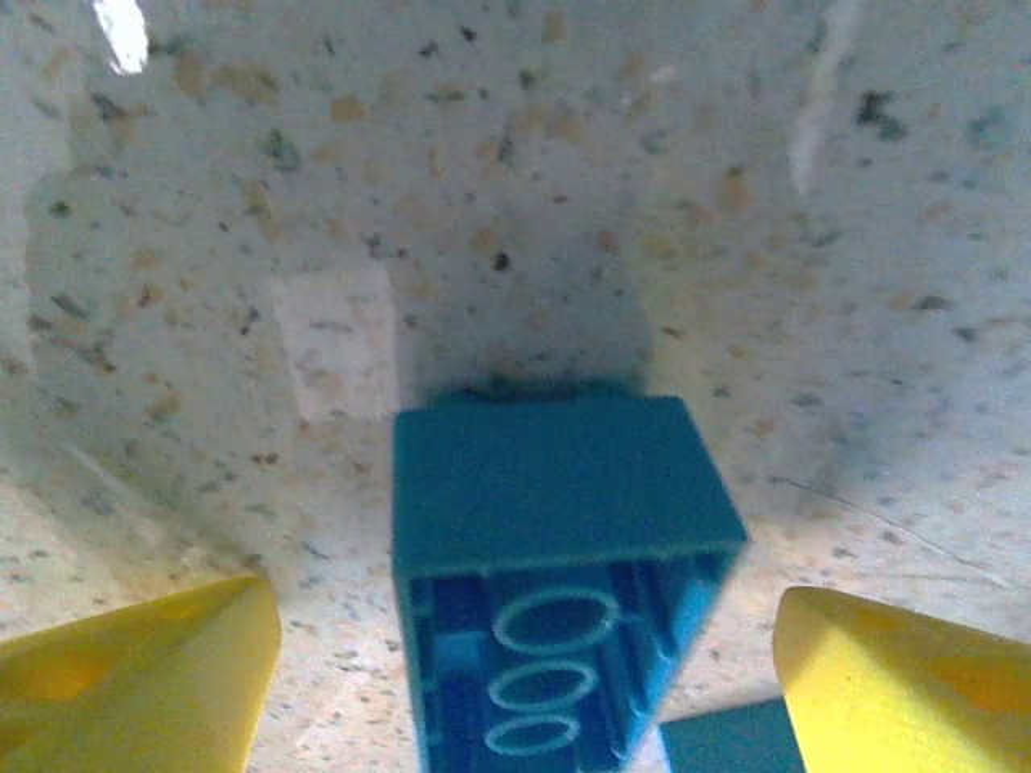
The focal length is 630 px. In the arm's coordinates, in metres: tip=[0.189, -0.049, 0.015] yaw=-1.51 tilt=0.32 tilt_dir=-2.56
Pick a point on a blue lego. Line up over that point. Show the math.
Blue lego: at (571, 538)
Where the gripper would land: (523, 615)
Error right in the image ≈ 0.001 m
Error up in the image ≈ 0.041 m
Image right, in the arm's axes = (cos(yaw), sin(yaw)) = (cos(-1.51), sin(-1.51)) = (0.061, -0.998)
Image up, in the arm's axes = (-sin(yaw), cos(yaw)) = (0.998, 0.061)
Move = error right × image right + error up × image up = 0.001 × (0.061, -0.998) + 0.041 × (0.998, 0.061) = (0.041, 0.002) m
New position = tip + move = (0.189, -0.049) + (0.041, 0.002) = (0.230, -0.047) m
Distance to move = √(0.041² + 0.002²) = 0.041 m
Lined up before moving (within 0.02 m)? 0.041 ≥ 0.02, so no
